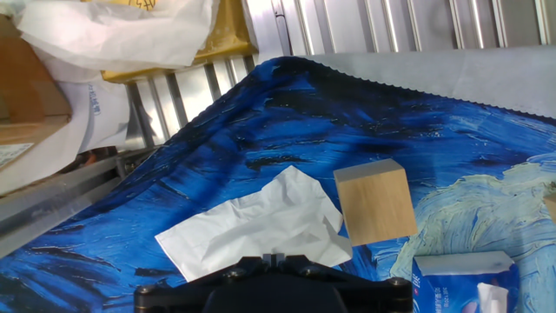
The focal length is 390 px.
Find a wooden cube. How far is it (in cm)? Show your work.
Position in the image: (373, 204)
Edge pixels: (342, 209), (410, 194)
Apparent span = √((410 - 342)² + (209 - 194)²) = 70 px
Real span ≈ 6.1 cm
Depth = focal length × real span / apparent span = 390 × 6.1 / 70 = 34.0 cm
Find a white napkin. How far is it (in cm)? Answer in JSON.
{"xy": [260, 223], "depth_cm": 39.6}
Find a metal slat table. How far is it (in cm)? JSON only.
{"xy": [392, 25], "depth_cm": 37.9}
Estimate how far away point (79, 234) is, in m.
0.415
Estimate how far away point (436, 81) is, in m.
0.363
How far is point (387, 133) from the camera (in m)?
0.390
